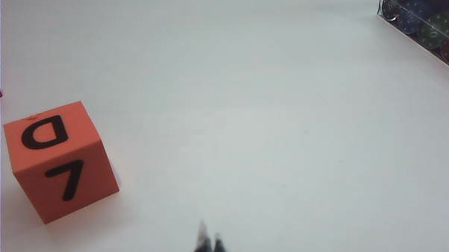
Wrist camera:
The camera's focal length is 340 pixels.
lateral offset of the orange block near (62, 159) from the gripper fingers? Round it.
Should be 10 centimeters left.
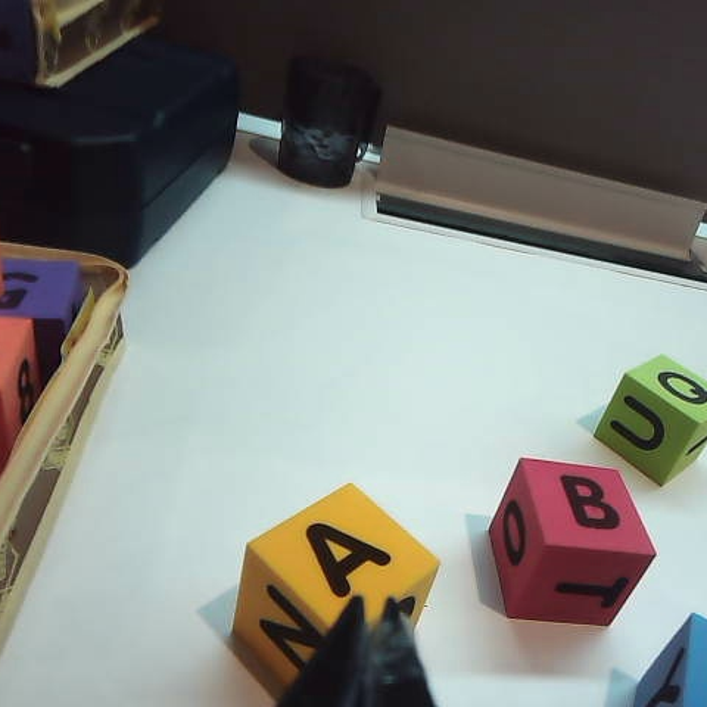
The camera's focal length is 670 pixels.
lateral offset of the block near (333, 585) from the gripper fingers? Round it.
Should be 3 centimeters left.
